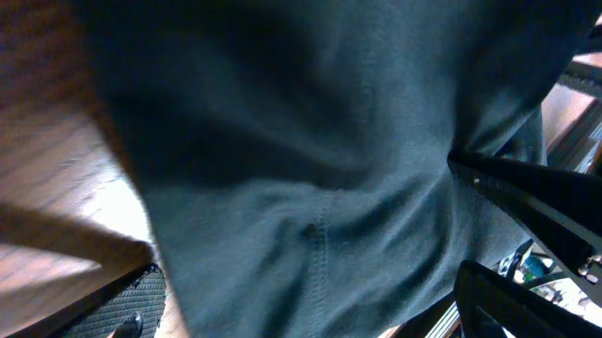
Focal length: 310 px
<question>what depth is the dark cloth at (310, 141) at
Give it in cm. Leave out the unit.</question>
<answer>9.6</answer>
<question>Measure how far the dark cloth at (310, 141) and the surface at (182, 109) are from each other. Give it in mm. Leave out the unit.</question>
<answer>39</answer>
